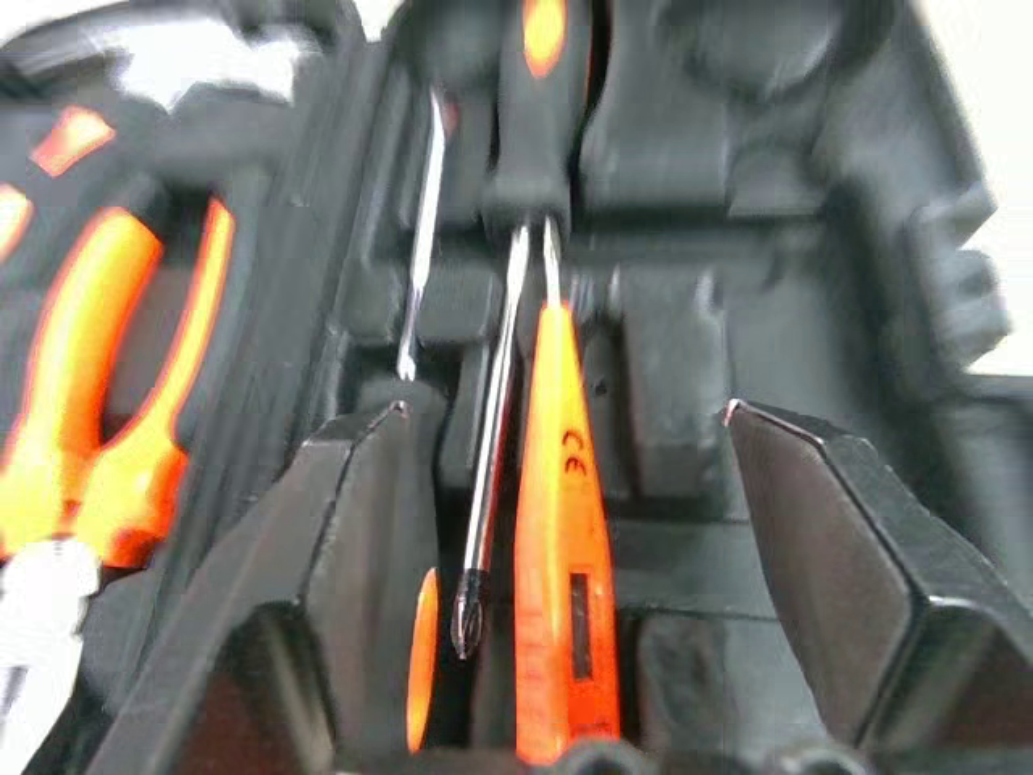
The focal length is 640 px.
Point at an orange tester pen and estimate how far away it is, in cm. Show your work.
Position in the image: (557, 551)
Edges: (517, 502), (602, 499)
Size in the image = sqrt((602 - 517)**2 + (502 - 499)**2) = 85 px
Real size ~ 1.5 cm
Distance = focal length * real size / size in the image = 640 * 1.5 / 85 = 11.3 cm
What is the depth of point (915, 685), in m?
0.06
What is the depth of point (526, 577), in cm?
10.5
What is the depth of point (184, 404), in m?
0.14
